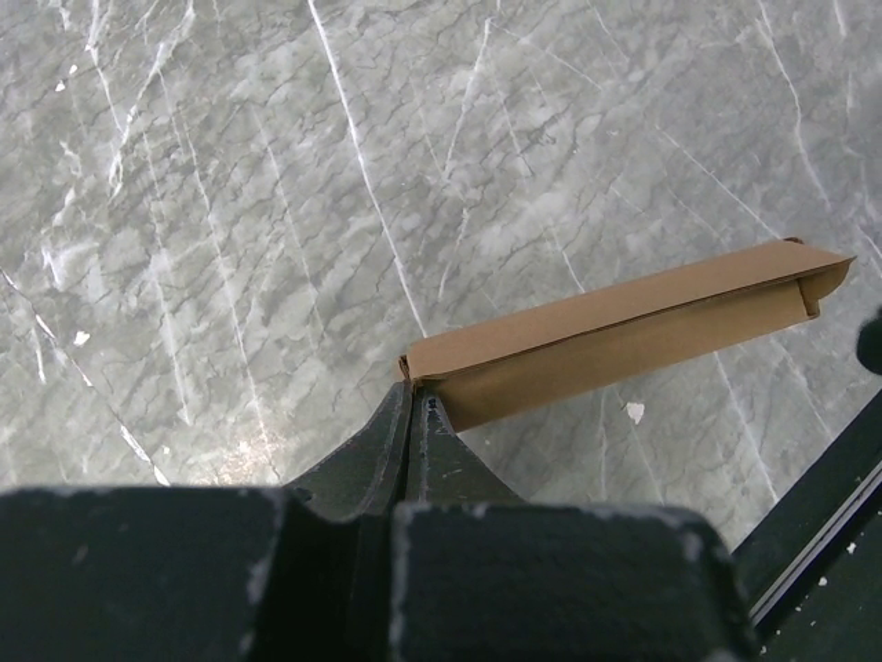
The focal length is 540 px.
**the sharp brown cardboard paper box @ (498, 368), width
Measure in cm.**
2.7 centimeters

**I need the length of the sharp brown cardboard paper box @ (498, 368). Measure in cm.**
12.4 centimeters

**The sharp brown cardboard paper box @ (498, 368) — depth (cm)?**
14.8 centimeters

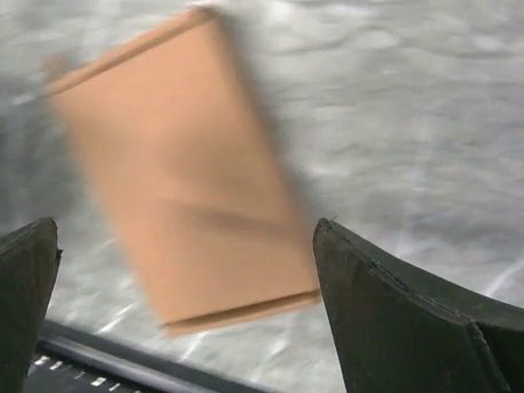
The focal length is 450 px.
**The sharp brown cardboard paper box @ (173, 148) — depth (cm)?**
19.2 centimeters

